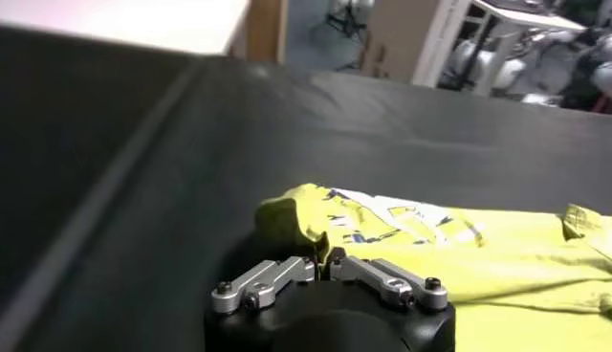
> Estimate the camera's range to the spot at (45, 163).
About 393 millimeters.
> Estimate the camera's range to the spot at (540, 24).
About 1261 millimeters.
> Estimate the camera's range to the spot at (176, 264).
About 307 millimeters.
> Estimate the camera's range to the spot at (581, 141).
About 566 millimeters.
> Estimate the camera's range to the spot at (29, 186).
About 361 millimeters.
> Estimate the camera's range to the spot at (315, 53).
About 2939 millimeters.
